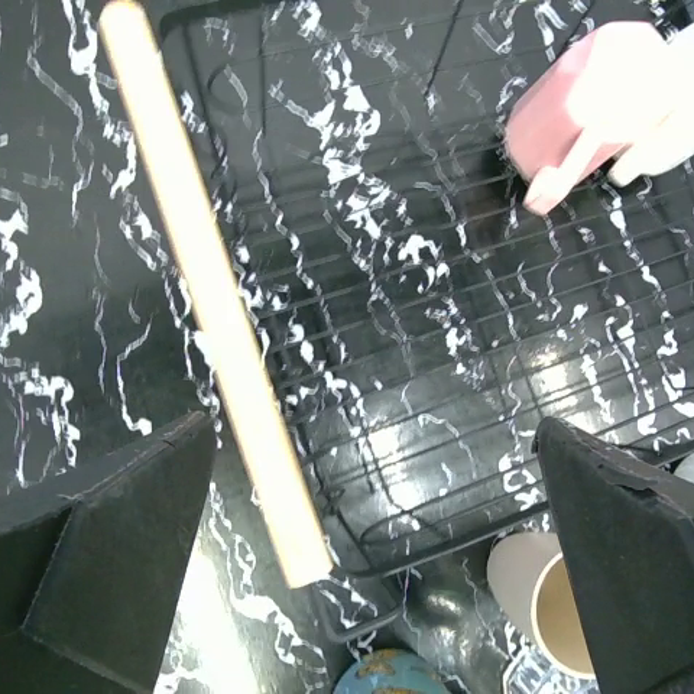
**Question:** Suppose the pink mug @ 606,93 gets nudged to the right in the picture; would it end up more centred?
**Answer:** no

**Question:** The pink mug @ 606,93 gets reached by a sideways scan starting at the image centre if the scan goes which way, right or left?
**Answer:** right

